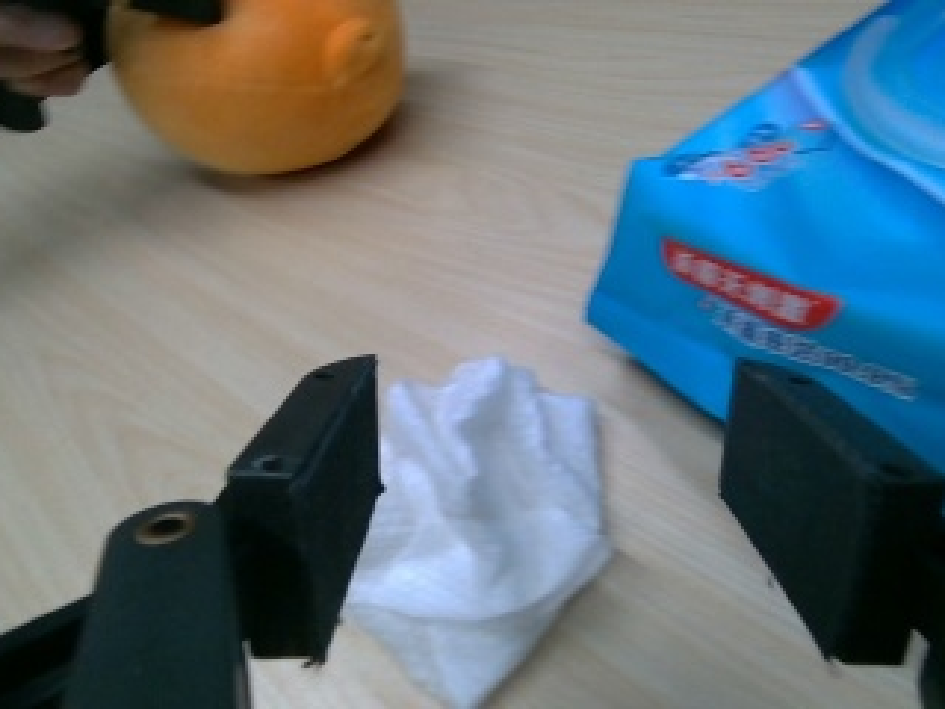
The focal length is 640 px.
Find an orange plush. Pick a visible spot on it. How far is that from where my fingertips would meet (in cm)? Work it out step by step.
Where the fingertips would meet: at (539, 403), depth ≈ 11.2 cm
Orange plush: at (267, 90), depth ≈ 28.6 cm
Forward = object depth - fingertip depth = 28.6 - 11.2 = 17.4 cm
Right of the fingertips ≈ -10.8 cm
Down from the fingertips ≈ -12.8 cm
Straight-line distance = √(forward² + right² + down²) = √(17.4² + (-10.8)² + (-12.8)²) = 24.2 cm
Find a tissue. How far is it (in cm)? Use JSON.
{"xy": [488, 545], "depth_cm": 15.2}
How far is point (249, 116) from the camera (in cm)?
29.4
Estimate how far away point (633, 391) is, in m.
0.198
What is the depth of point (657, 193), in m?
0.164
